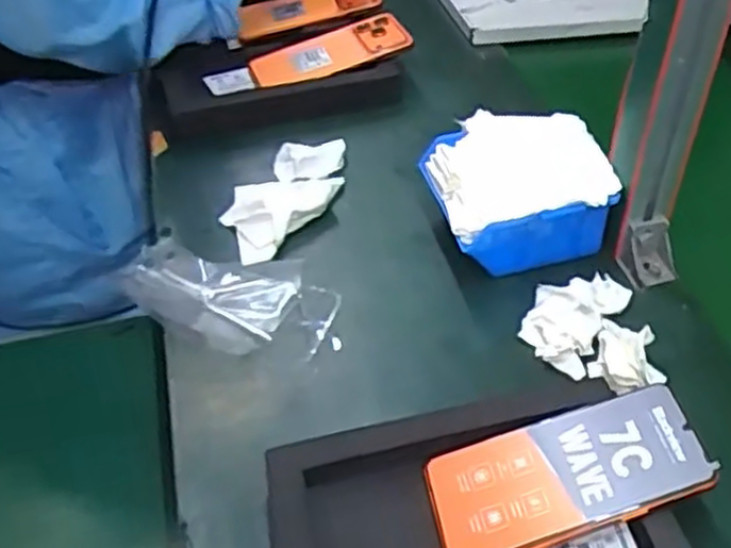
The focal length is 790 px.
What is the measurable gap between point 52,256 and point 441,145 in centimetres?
47.3

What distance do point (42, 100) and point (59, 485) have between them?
1.218 ft

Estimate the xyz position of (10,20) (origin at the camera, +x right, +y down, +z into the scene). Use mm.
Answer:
(-297, -219, 731)

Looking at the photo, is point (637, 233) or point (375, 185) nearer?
point (637, 233)

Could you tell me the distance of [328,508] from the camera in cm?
48.4

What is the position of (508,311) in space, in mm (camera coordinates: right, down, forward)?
(110, 29, 604)

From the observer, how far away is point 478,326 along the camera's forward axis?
60.4 cm

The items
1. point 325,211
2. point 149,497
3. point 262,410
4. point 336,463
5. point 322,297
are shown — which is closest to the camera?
point 336,463

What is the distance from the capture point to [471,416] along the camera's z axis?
0.50 metres

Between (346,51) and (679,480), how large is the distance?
54.1cm

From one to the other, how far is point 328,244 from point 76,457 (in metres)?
0.30

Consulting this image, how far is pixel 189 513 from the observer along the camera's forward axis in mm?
502

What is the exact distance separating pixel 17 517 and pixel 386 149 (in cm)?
44.7

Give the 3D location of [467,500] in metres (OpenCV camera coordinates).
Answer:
(0.061, 0.132, 0.470)

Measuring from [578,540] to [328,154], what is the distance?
0.41 metres

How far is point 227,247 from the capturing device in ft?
2.16

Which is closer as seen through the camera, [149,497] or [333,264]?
[333,264]

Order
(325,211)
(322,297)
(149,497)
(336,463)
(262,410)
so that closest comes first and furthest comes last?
(336,463), (262,410), (322,297), (325,211), (149,497)

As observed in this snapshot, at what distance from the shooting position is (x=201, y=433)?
552mm

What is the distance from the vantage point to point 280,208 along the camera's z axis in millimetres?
678

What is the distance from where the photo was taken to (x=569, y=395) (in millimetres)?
514

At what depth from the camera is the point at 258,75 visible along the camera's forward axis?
834mm

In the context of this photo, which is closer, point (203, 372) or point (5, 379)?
point (203, 372)
